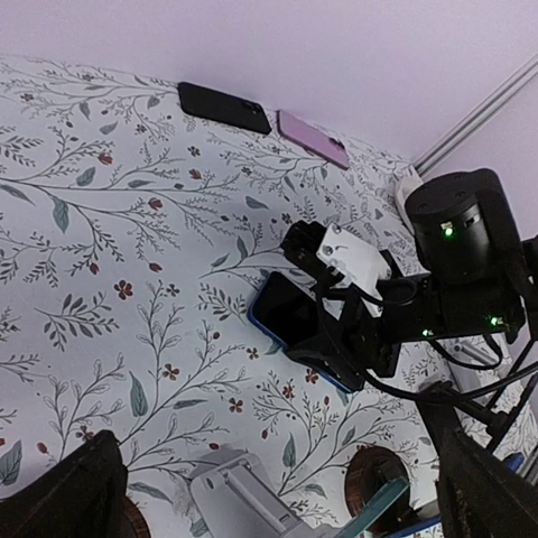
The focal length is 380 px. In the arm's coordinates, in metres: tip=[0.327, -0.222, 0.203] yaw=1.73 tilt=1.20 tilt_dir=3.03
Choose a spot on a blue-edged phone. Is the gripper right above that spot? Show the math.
Blue-edged phone: pixel (281, 311)
Spot straight below the gripper: (121, 482)
Error right in the image ≈ 0.125 m
Error up in the image ≈ 0.181 m
Image right, in the arm's axes = (cos(yaw), sin(yaw)) = (cos(1.73), sin(1.73)) = (-0.159, 0.987)
Image up, in the arm's axes = (-sin(yaw), cos(yaw)) = (-0.987, -0.159)
Move = error right × image right + error up × image up = 0.125 × (-0.159, 0.987) + 0.181 × (-0.987, -0.159) = (-0.199, 0.095) m
Goal = tip + move = (0.327, -0.222) + (-0.199, 0.095) = (0.128, -0.127) m
Length of the move = √((-0.199)² + 0.095²) = 0.221 m
Lined up (within 0.02 m)? 0.221 ≥ 0.02, so no
